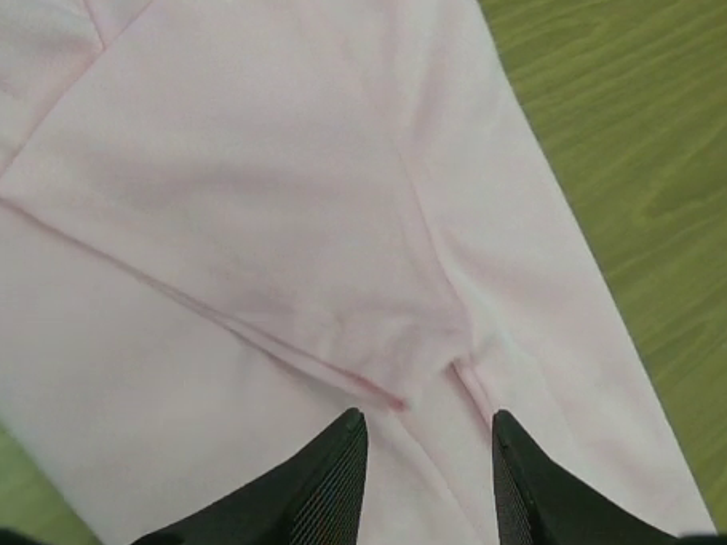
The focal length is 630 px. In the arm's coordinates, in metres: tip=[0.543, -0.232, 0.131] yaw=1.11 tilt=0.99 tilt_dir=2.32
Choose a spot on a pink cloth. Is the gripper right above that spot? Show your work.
Pink cloth: pixel (250, 203)
Spot straight below the gripper: (307, 397)
Error right in the picture: about -0.023 m
Error up in the picture: about 0.073 m
Picture right, in the arm's axes = (cos(yaw), sin(yaw)) = (cos(1.11), sin(1.11)) = (0.445, 0.896)
Picture up, in the arm's axes = (-sin(yaw), cos(yaw)) = (-0.896, 0.445)
Move = error right * picture right + error up * picture up = -0.023 * (0.445, 0.896) + 0.073 * (-0.896, 0.445) = (-0.076, 0.012) m
Target = tip + move = (0.543, -0.232) + (-0.076, 0.012) = (0.467, -0.220) m
Length of the move = sqrt((-0.076)^2 + 0.012^2) = 0.077 m
Lined up (within 0.02 m)? 0.077 >= 0.02, so no
